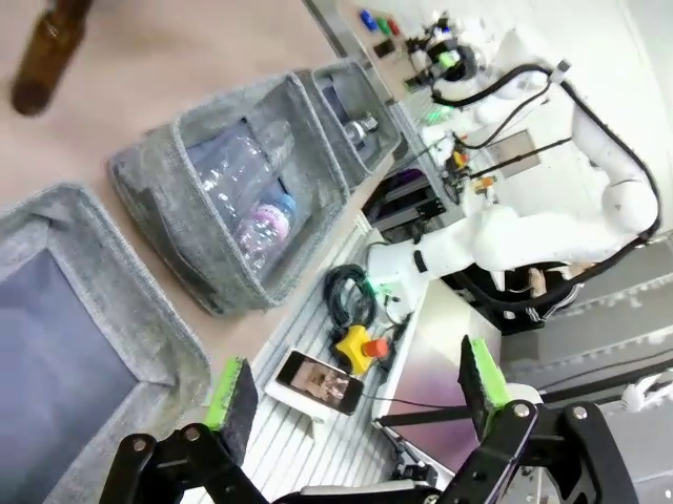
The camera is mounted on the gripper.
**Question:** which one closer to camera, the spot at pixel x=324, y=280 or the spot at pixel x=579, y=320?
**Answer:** The spot at pixel x=324, y=280

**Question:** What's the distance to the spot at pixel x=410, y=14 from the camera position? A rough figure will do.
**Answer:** 2.7 m

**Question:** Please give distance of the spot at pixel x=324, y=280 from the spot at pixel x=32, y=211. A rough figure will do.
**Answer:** 0.6 m

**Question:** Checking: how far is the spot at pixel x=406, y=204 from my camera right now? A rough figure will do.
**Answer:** 2.2 m

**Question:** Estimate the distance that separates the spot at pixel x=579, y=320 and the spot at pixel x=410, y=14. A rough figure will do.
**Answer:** 3.0 m

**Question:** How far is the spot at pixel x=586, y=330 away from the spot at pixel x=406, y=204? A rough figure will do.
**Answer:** 2.0 m

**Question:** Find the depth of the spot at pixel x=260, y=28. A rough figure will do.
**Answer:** 0.7 m

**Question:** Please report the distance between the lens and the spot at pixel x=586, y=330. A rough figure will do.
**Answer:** 2.7 m

